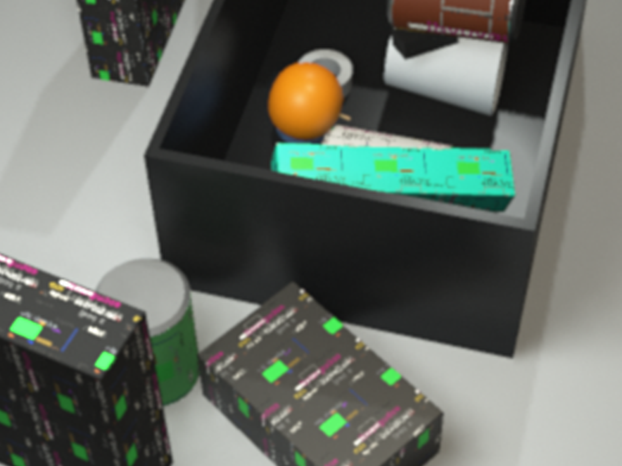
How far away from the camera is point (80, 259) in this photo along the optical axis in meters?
1.243

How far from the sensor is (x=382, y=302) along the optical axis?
116.0 cm

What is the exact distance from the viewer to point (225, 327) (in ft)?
3.929

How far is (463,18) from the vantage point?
1215 millimetres

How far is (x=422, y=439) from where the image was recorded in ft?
3.529

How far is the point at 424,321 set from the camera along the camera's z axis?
1166mm

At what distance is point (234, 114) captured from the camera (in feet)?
4.293

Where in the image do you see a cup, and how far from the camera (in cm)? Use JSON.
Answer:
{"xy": [453, 73], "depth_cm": 128.6}

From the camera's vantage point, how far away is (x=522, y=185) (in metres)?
1.283
